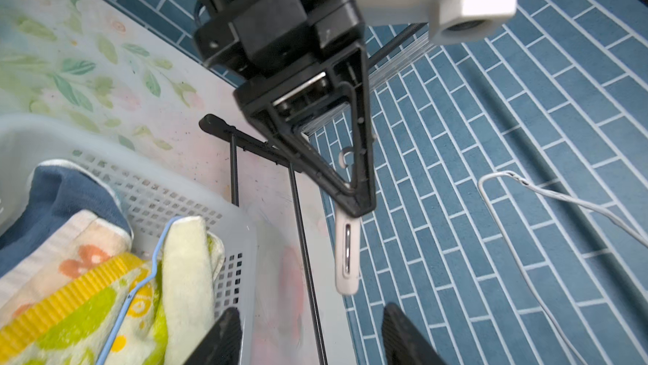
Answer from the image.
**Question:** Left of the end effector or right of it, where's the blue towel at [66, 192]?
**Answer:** Should be left.

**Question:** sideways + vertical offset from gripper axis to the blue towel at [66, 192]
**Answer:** You'd move 225 mm left and 29 mm down.

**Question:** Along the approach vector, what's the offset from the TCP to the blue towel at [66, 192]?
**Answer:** Close to 134 mm.

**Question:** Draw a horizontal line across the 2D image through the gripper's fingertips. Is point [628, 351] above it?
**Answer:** No.

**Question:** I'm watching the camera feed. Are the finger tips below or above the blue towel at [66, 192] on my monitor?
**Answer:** The finger tips appear below the blue towel at [66, 192] in the 2D image.

